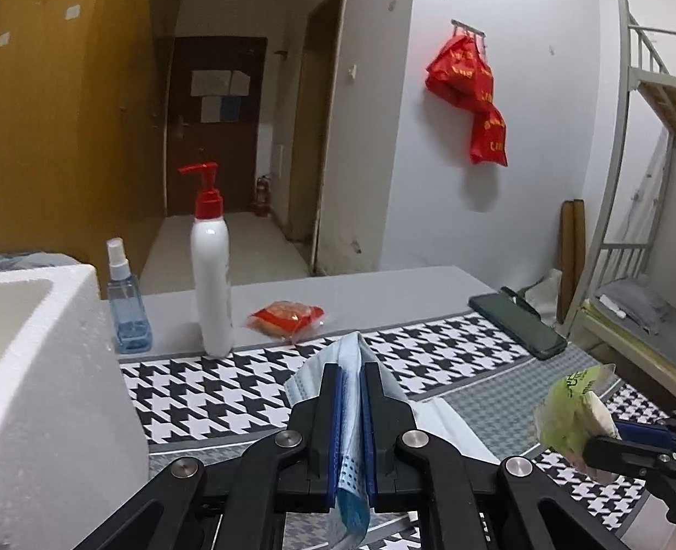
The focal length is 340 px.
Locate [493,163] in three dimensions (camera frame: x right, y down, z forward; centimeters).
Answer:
(77.8, -56.7, 150.8)

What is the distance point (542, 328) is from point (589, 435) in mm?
355

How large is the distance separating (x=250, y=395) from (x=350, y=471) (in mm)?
246

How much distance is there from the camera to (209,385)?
0.31 metres

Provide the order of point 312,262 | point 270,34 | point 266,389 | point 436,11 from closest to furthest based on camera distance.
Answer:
point 266,389
point 436,11
point 312,262
point 270,34

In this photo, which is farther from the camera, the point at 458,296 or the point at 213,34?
the point at 213,34

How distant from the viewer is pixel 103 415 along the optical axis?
0.475 feet

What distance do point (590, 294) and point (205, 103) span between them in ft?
12.40

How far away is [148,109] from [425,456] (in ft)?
9.70

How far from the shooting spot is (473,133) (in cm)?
137.4

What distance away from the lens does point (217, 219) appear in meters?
0.31

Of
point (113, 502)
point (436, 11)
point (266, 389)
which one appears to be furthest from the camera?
point (436, 11)

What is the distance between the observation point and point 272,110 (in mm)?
3430

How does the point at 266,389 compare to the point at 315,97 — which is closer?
the point at 266,389

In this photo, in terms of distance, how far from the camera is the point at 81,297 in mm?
140

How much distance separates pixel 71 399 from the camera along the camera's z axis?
0.365ft

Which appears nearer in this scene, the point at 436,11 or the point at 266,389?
the point at 266,389

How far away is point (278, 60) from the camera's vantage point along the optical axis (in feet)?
10.45

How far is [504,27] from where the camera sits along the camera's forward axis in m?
1.20

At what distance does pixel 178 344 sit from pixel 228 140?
11.771ft

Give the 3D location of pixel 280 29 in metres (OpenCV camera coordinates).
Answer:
(-0.670, -2.764, 3.023)

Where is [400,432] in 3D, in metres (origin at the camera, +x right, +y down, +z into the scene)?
(0.016, 0.041, 0.080)

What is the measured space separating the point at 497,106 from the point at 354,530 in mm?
1767
